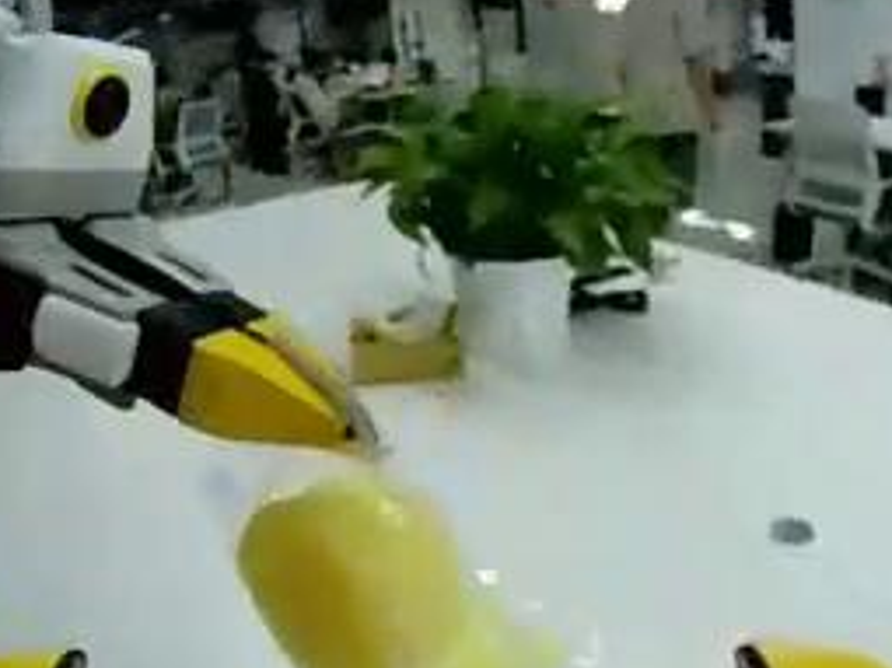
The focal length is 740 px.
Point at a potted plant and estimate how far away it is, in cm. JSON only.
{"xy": [515, 208], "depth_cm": 78.9}
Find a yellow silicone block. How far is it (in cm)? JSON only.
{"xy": [348, 582], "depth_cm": 21.0}
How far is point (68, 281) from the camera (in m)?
0.207
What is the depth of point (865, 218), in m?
2.849
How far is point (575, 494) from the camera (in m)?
0.630
